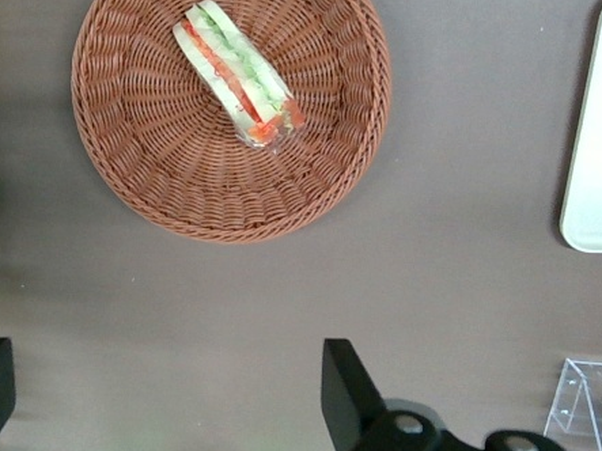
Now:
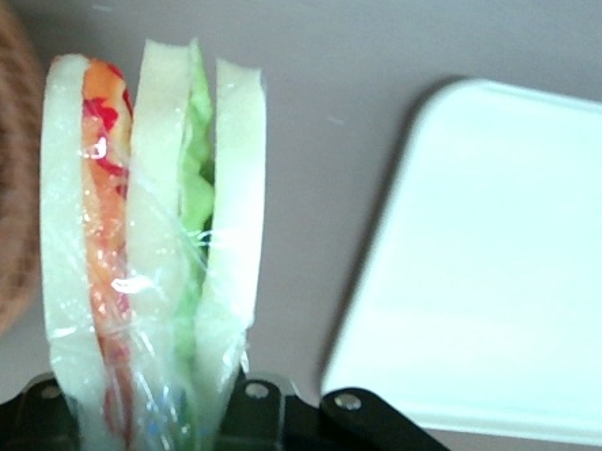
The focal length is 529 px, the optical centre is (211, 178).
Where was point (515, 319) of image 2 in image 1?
out of view
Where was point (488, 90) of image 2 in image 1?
out of view
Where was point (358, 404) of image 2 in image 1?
on the gripper
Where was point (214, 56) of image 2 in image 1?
[458, 3]
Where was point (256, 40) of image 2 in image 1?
out of view
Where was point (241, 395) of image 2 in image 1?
on the gripper
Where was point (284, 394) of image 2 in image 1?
on the gripper
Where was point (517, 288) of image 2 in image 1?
out of view
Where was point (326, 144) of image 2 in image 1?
[538, 47]
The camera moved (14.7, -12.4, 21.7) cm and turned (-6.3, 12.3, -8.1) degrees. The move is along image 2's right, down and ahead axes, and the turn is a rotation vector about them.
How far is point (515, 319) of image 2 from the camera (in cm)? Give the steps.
Match in image 1: out of view, so can't triangulate
Estimated depth ≈ 38.1 cm
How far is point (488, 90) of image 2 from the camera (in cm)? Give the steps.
Match in image 1: out of view, so can't triangulate
Estimated depth ≈ 31.1 cm
